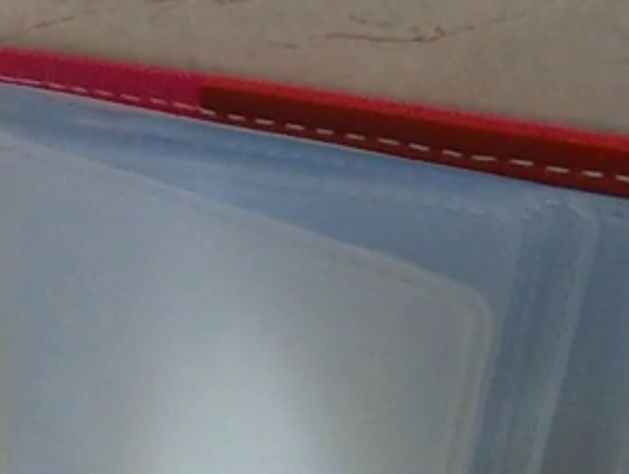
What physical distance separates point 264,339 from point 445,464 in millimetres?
23

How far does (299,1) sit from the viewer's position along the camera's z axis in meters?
0.083

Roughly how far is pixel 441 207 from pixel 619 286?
0.018 metres

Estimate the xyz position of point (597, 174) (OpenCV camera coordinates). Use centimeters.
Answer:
(2.5, -0.6, 8.2)

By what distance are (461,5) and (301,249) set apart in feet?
0.091

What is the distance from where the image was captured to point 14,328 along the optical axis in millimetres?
101

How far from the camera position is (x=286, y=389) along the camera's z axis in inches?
3.72

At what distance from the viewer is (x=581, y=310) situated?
0.085 m

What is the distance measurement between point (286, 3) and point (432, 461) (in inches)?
1.97

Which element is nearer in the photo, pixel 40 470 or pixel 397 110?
pixel 397 110

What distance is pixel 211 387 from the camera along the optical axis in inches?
3.80

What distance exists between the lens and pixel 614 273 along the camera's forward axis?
83 millimetres

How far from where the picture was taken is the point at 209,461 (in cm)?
10.1

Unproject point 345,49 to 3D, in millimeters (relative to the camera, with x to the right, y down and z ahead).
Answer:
(3, -18, 84)

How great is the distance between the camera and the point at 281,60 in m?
0.086

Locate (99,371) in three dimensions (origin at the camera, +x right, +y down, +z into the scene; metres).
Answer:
(-0.026, 0.016, 0.100)

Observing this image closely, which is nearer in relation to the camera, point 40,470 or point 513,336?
point 513,336

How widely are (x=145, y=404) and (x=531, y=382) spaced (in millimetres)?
43

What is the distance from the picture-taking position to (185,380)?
3.82 inches
